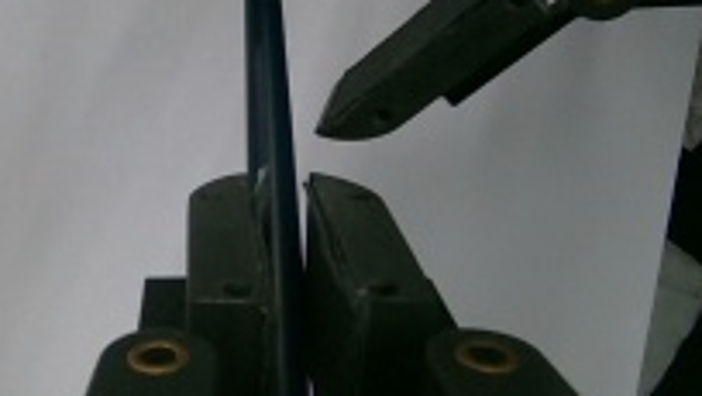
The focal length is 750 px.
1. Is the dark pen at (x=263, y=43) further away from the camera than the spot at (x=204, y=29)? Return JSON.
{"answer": false}
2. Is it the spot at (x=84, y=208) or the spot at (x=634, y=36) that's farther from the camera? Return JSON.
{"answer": "spot at (x=634, y=36)"}
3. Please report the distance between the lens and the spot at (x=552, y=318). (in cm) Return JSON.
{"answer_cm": 22.8}
